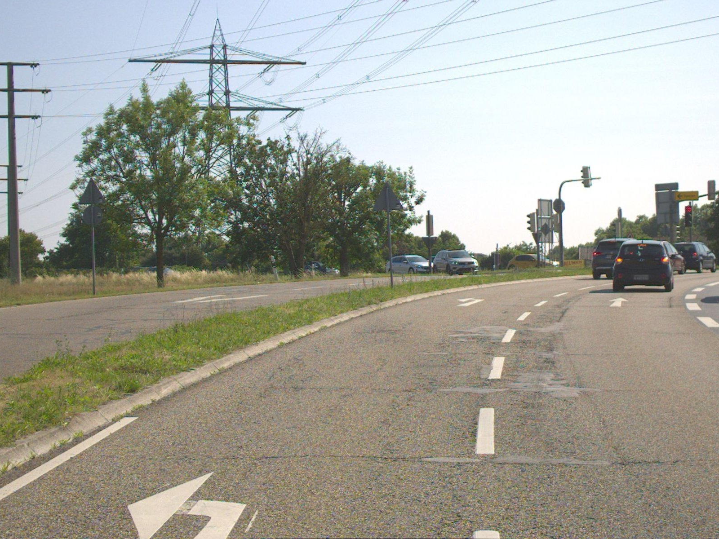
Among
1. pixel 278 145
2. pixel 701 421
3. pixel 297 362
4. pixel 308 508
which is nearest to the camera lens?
pixel 308 508

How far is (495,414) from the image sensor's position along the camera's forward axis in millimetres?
13557

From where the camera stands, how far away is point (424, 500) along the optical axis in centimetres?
910

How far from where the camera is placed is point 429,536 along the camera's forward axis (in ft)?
26.4

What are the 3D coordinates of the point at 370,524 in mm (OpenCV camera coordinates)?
(61, 1377, 8361)

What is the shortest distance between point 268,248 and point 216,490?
57.4 m

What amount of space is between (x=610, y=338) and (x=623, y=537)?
15.7 meters

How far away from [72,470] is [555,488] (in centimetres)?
323

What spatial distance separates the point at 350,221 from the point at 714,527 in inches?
2423

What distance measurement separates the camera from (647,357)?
1981 centimetres

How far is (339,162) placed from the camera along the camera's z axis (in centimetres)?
6362

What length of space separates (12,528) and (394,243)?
63.5 metres

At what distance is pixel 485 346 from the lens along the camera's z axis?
22040 millimetres

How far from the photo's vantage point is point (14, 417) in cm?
1182

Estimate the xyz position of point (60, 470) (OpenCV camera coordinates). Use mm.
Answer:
(-1998, 1334, 10307)

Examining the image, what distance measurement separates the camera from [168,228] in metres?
54.0

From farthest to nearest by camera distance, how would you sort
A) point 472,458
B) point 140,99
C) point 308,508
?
point 140,99, point 472,458, point 308,508

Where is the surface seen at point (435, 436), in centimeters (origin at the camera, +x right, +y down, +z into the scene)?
(59, 131, 1211)

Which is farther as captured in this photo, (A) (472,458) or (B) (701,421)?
(B) (701,421)

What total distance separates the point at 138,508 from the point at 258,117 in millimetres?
46647

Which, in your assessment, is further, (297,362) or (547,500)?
(297,362)

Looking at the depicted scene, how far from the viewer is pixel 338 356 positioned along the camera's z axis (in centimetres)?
1987
